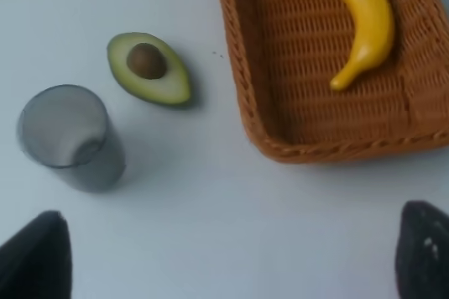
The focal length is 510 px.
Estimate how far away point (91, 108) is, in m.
0.41
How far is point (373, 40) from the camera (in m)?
0.48
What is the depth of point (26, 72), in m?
0.53
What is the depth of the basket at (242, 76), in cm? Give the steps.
Physical size ~ 19.4 cm
Edge pixels: (227, 40), (440, 1)
Size in the image = sqrt((440 - 227)**2 + (40 - 1)**2) = 217 px
Distance from the camera = focal length * physical size / size in the image = 510 * 19.4 / 217 = 45.6 cm
